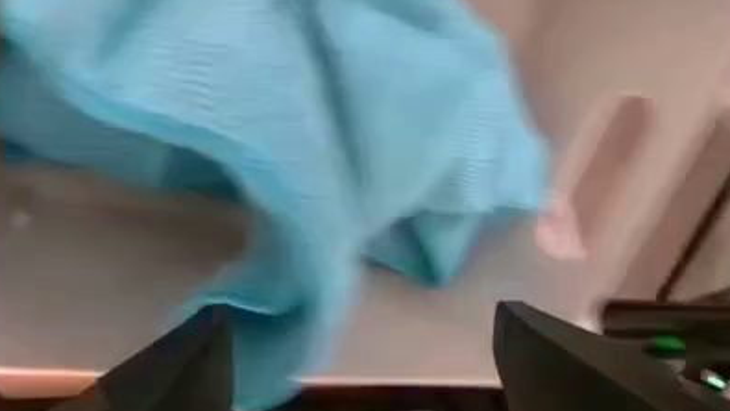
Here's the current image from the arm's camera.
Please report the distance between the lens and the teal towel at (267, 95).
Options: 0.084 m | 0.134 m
0.134 m
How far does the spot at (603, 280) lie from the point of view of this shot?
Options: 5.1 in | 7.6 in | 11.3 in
7.6 in
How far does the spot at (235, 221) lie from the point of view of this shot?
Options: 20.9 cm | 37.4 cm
20.9 cm
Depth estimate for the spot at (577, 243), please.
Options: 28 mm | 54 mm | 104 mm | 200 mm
200 mm
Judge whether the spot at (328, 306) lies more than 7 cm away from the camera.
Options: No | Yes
Yes
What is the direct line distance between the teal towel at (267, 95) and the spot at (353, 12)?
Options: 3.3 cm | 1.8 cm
3.3 cm
